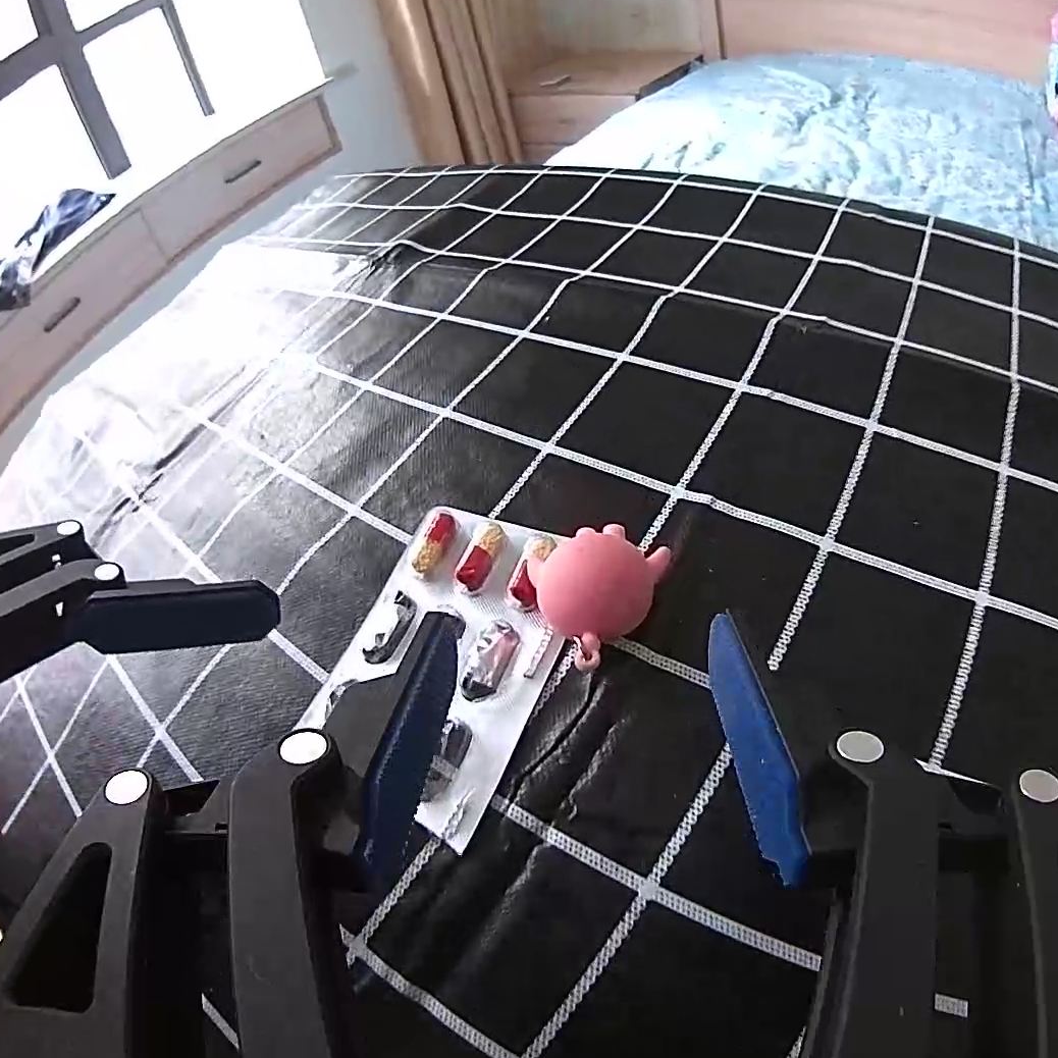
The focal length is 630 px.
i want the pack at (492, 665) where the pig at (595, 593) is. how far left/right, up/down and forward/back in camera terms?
2.7 cm right, 2.1 cm up, 1.0 cm back
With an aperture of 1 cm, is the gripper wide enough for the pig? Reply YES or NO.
NO
